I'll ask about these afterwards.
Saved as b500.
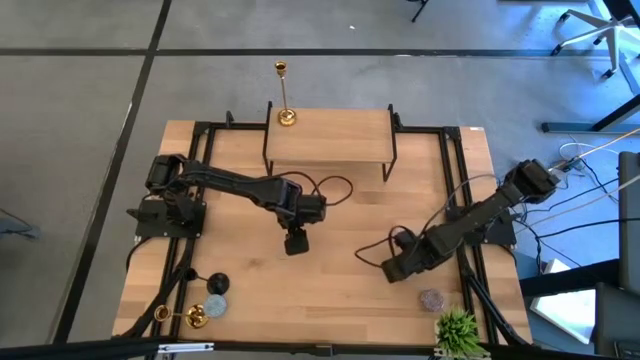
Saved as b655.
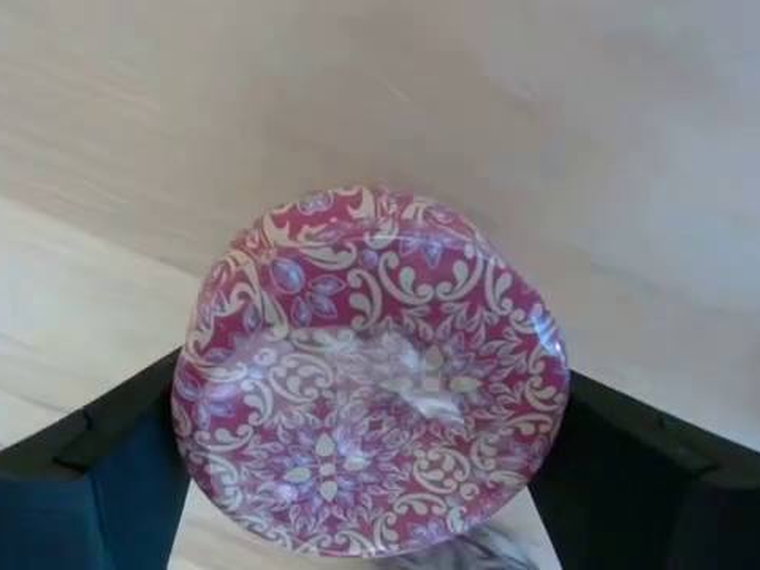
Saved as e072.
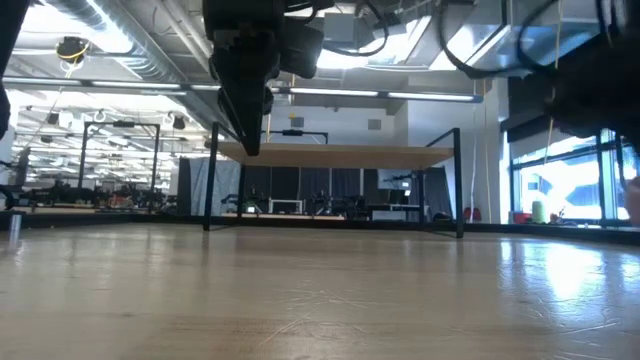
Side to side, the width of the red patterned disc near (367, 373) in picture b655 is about 6 cm.
